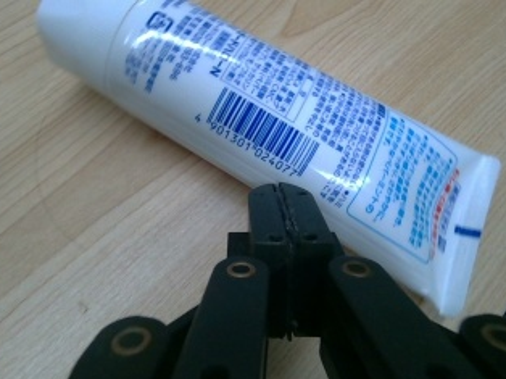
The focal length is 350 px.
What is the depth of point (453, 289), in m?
0.108
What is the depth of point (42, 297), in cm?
10.9
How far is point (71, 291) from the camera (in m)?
0.110
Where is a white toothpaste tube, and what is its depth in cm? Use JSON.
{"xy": [281, 124], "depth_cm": 10.3}
